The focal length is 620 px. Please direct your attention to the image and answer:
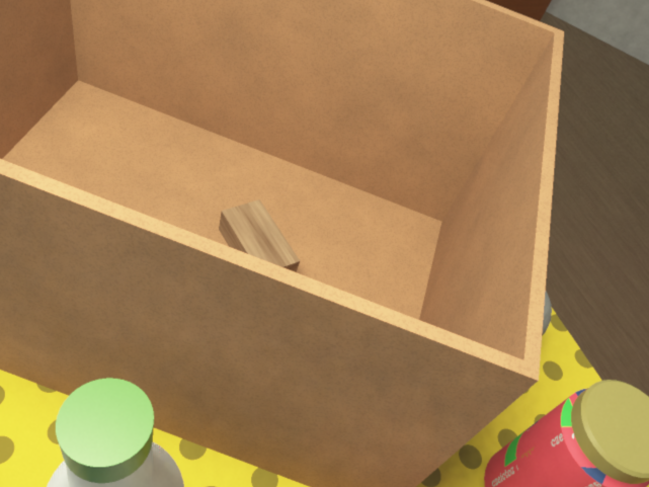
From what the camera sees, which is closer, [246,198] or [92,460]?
[92,460]

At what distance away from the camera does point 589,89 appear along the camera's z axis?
2.479m

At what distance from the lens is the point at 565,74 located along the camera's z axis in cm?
250.5

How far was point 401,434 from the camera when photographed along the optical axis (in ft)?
1.100

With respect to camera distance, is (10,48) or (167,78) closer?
(10,48)

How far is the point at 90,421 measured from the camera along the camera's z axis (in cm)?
20.0

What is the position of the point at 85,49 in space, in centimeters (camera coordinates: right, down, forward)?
(-22.3, -18.1, 58.8)

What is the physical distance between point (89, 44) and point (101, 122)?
7.1cm

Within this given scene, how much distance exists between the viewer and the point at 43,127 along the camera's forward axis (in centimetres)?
57.3

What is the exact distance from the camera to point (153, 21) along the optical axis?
54.5 cm

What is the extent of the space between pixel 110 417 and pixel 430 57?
1.271ft

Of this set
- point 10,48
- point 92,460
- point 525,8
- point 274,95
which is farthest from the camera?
point 525,8

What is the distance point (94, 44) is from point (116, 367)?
1.121 ft

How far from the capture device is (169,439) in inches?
16.93

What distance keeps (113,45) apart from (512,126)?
363mm

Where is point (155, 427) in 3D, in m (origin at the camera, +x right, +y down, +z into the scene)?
(-0.118, 0.129, 0.431)

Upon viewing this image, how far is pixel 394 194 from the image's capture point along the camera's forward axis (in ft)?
2.002
